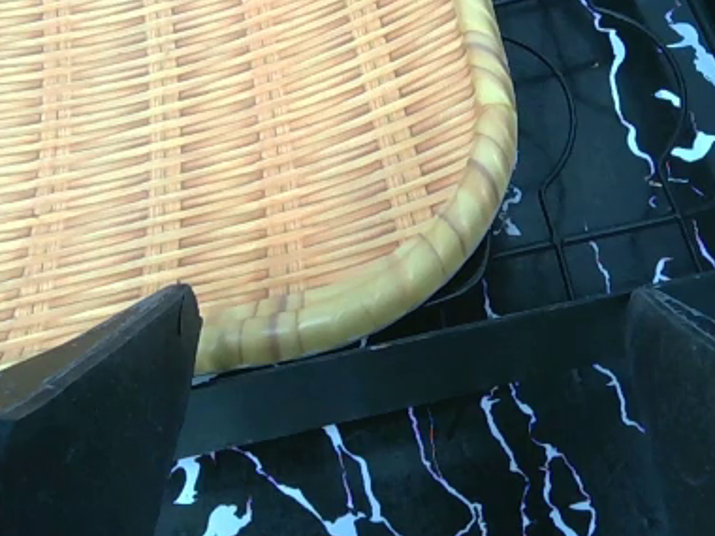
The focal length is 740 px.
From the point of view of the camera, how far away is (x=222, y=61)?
0.215m

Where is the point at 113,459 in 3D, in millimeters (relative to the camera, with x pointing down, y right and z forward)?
(28, -36, 114)

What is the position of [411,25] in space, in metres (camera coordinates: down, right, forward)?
(-0.066, 0.014, 0.195)

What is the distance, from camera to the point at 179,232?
0.192m

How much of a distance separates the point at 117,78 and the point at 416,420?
5.23 inches

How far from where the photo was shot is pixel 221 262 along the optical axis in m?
0.183

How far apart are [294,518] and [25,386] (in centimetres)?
12.4

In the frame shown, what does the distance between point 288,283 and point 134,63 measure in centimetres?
9.5

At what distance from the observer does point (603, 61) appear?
0.812ft

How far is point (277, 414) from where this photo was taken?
186 millimetres

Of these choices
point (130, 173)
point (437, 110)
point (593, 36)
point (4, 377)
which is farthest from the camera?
point (593, 36)

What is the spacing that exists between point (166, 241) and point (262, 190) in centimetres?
2.7

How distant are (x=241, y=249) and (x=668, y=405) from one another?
105 millimetres

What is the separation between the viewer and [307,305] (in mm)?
165

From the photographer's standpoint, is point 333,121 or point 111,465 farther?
point 333,121

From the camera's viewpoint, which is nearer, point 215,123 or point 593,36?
point 215,123

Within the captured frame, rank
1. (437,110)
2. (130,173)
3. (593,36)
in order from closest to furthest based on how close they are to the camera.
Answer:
(437,110) → (130,173) → (593,36)

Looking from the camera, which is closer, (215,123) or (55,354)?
(55,354)

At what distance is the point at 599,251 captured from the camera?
8.76 inches

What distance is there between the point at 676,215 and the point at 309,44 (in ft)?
0.403

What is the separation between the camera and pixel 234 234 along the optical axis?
0.187 m

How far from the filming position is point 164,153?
20.6 cm

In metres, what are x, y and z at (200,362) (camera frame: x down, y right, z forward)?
(0.020, -0.033, 0.163)
